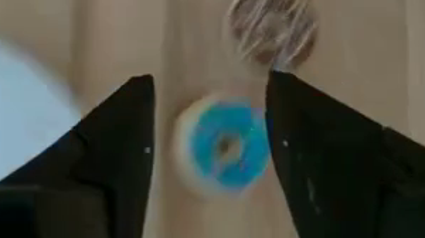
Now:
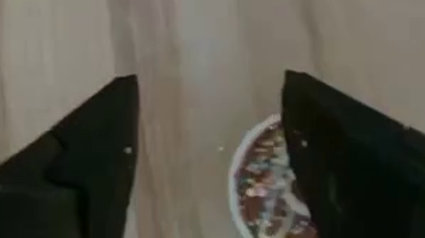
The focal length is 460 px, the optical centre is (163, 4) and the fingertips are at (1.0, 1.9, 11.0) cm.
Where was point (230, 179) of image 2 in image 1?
[226, 17]
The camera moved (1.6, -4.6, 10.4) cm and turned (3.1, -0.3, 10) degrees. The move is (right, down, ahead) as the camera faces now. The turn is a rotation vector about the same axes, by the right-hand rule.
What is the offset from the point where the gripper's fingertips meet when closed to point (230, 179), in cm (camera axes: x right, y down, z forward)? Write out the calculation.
Same point in image 1: (226, 17)
Lens distortion: small
Without the rotation = (226, 17) rotated by (-3.1, 0.3, -10) degrees = (232, 30)
Shift in y = 30 - 179 = -149 px
Pixels from centre = 30 - 4 = 26 px
Depth = (focal length * move down - pixels from centre * move ahead) / shift = (460 * (-4.6) - 26 * 10.4) / (-149) = (-2116 - 270.4) / (-149) = -2386.4 / (-149) = 16.0 cm
Right of the camera = (x - centre x) * depth / focal length = (230 - 163) * 16.0 / 460 = 2.3 cm
Down from the camera = (y - centre y) * depth / focal length = (179 - 4) * 16.0 / 460 = 6.1 cm
From the fingertips = (right, down, depth) - fingertips = (2.3, 6.1, 16.0) - (1.0, 1.9, 11.0) = (1.3, 4.2, 5.0) cm
Between the fingers? no
